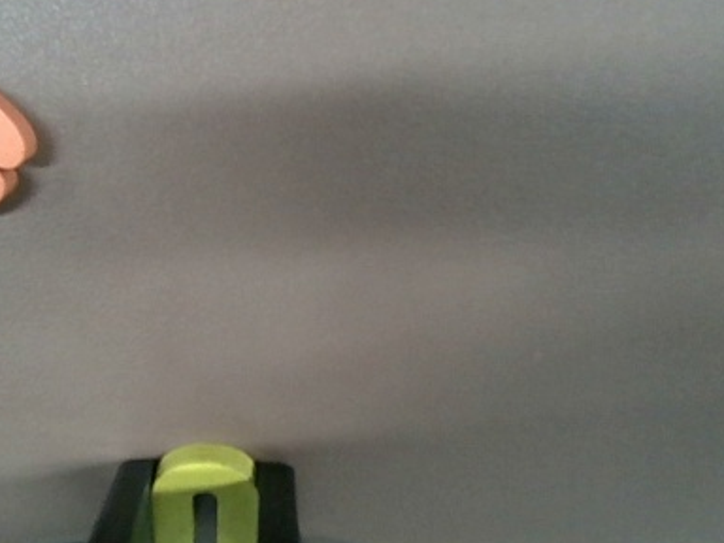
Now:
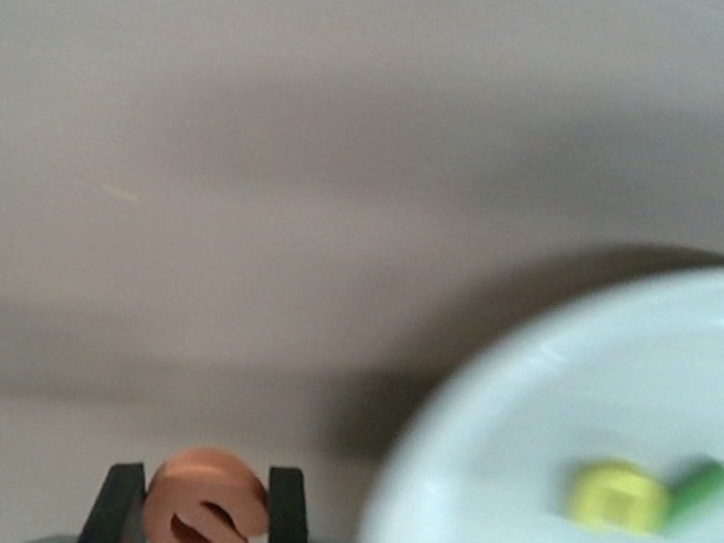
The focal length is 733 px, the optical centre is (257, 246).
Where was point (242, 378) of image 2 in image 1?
[667, 173]
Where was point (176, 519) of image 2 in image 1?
moved
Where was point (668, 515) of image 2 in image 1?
out of view
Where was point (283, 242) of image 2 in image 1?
out of view
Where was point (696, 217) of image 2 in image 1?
out of view
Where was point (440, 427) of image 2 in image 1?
out of view
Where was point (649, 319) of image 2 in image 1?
out of view
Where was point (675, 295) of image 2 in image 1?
out of view
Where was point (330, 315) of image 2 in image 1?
out of view
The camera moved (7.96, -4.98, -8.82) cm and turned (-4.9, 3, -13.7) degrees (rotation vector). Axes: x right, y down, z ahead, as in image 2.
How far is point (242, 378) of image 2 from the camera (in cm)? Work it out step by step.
Match in image 1: (667, 173)
Lens distortion: small
Corrected for the turn = (667, 173) rotated by (4.9, -3, 13.7) degrees = (633, 206)
Shift in x = 633 - 242 = 391 px
Pixels from centre = 633 - 257 = 376 px
Depth = (focal length × move right - pixels from centre × move ahead) / shift = (733 × 7.96 - 376 × (-8.82)) / 391 = (5834.68 - (-3316.32)) / 391 = 9151 / 391 = 23.4 cm
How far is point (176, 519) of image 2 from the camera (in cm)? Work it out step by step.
Match in image 1: it moved, so can't triangulate
Depth by eye ≈ 15.3 cm
